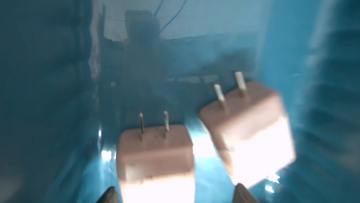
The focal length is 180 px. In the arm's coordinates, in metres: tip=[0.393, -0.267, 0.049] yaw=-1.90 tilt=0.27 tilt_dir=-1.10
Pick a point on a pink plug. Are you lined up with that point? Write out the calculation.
Pink plug: pixel (155, 162)
Going straight down, the gripper lands at: (176, 191)
Gap right in the image ≈ -0.010 m
Gap up in the image ≈ 0.017 m
Image right, in the arm's axes = (cos(yaw), sin(yaw)) = (cos(-1.90), sin(-1.90)) = (-0.323, -0.946)
Image up, in the arm's axes = (-sin(yaw), cos(yaw)) = (0.946, -0.323)
Move = gap right · image right + gap up · image up = -0.010 · (-0.323, -0.946) + 0.017 · (0.946, -0.323) = (0.019, 0.004) m
Target = tip + move = (0.393, -0.267) + (0.019, 0.004) = (0.412, -0.263) m
Distance to move = √(0.019² + 0.004²) = 0.019 m
Lined up (within 0.02 m)? 0.019 < 0.02, so yes
